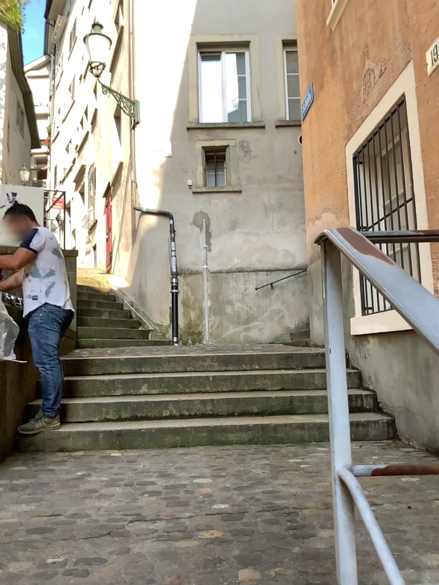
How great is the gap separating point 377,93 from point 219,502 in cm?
309

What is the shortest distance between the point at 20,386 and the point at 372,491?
2.37 meters

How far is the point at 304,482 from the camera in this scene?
2428 mm

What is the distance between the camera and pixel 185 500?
7.22 feet

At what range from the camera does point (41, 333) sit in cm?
342

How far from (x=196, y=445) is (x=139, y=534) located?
1.51 metres

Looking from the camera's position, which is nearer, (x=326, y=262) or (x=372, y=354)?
(x=326, y=262)

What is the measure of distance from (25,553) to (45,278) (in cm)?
212

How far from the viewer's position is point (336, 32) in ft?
15.0

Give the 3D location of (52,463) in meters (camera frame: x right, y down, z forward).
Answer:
(-1.01, 1.04, 2.93)

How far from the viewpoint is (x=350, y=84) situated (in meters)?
4.28

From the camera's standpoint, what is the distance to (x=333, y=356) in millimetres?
946

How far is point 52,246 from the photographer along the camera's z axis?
349cm

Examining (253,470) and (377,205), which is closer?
(253,470)

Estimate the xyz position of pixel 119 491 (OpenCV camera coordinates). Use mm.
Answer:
(-493, 975, 2371)

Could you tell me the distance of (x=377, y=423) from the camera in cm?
357

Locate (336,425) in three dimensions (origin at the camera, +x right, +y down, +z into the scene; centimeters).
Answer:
(21, 25, 90)

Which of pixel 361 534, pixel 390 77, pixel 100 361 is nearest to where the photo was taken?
pixel 361 534

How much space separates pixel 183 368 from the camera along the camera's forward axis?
4383 mm

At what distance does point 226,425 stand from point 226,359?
0.98 meters

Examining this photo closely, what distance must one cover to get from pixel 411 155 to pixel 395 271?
276cm

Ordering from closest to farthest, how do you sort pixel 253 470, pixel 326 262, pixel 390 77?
pixel 326 262
pixel 253 470
pixel 390 77

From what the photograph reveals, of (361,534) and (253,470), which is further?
(253,470)
